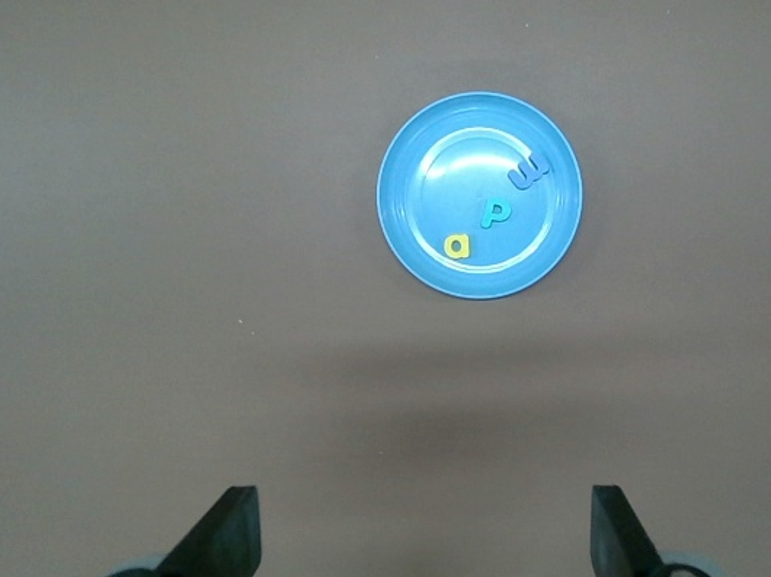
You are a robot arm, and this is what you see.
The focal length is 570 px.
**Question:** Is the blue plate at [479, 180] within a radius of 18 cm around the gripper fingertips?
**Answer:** nope

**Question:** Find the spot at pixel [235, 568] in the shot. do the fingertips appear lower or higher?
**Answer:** higher

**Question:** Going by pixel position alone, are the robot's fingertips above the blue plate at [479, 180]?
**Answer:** nope

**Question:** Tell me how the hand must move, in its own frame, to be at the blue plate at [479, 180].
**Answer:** 2.6 cm right / 13.0 cm up / 40.7 cm forward

